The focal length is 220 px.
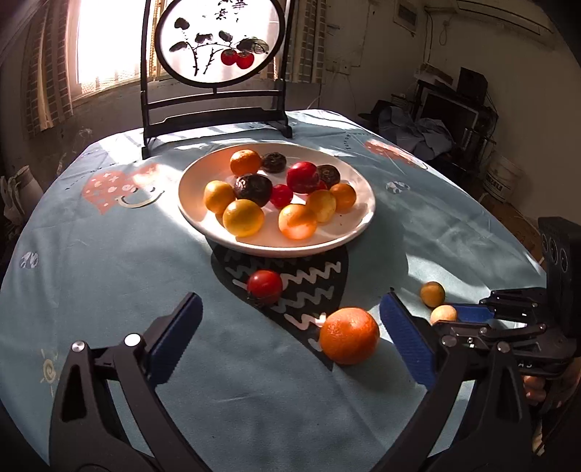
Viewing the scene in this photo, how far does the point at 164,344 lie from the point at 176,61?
0.559 m

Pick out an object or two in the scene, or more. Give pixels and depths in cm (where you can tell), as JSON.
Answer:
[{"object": "round painted screen", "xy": [217, 39]}, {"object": "red tomato", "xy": [264, 286], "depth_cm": 17.3}, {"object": "white plate", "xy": [348, 232]}]

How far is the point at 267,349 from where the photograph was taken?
15.3 cm

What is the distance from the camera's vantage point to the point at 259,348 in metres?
0.153

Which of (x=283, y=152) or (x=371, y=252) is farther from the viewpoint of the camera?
(x=283, y=152)

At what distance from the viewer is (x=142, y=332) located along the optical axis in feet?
0.466

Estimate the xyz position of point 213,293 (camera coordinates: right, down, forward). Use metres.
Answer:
(-0.068, 0.056, 0.185)

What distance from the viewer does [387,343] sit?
0.162m

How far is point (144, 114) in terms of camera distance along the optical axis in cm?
37.0

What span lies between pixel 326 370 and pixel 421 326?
0.098m

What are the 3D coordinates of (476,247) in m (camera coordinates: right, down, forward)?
(0.281, 0.026, 0.250)

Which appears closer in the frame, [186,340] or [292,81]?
[186,340]

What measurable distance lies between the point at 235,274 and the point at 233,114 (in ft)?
1.451

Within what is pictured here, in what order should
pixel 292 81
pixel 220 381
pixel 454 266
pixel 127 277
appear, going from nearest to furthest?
pixel 220 381 → pixel 127 277 → pixel 454 266 → pixel 292 81

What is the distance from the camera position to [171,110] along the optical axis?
33.48 inches

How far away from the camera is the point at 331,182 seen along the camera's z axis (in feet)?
1.030

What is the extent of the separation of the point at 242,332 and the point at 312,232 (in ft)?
0.391

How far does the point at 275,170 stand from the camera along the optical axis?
1.125 ft
